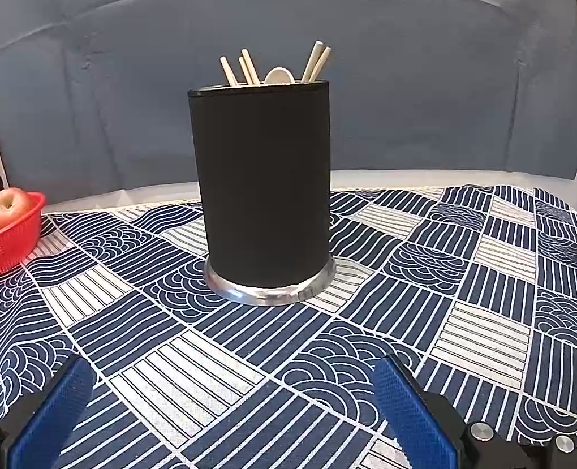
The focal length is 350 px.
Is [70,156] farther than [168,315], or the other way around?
[70,156]

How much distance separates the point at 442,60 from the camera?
470mm

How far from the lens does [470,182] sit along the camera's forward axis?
20.47 inches

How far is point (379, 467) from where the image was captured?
14.3cm

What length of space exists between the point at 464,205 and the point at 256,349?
36.3 cm

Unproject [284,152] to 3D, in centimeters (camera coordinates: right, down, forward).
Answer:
(-0.2, -5.4, 22.5)

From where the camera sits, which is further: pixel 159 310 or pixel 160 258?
pixel 160 258

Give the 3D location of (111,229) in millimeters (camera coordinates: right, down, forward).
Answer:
(-217, -8, 392)

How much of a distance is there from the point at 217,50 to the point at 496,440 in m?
0.51

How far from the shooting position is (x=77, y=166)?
1.603 ft

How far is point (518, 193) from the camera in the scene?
48.8 cm

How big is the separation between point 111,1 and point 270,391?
53.5 centimetres

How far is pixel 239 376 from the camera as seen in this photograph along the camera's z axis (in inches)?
7.91

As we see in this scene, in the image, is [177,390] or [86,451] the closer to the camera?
[86,451]

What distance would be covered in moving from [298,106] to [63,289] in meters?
0.27

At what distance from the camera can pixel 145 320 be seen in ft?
0.80

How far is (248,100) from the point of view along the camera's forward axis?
0.677 feet
